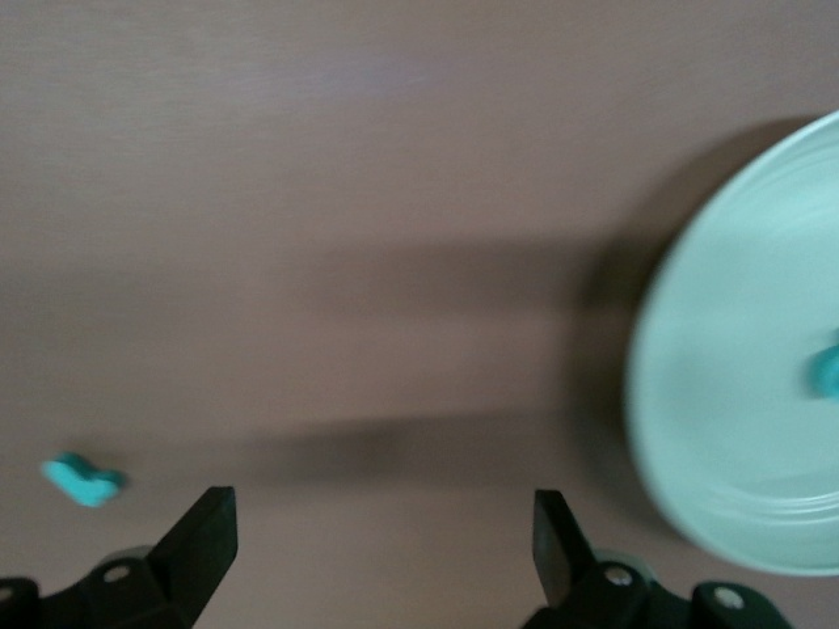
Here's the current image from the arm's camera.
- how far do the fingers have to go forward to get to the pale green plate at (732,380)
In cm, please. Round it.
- 5 cm
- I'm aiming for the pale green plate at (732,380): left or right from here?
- Right
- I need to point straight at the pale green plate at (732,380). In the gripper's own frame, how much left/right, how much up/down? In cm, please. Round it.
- Right 14 cm, then up 3 cm
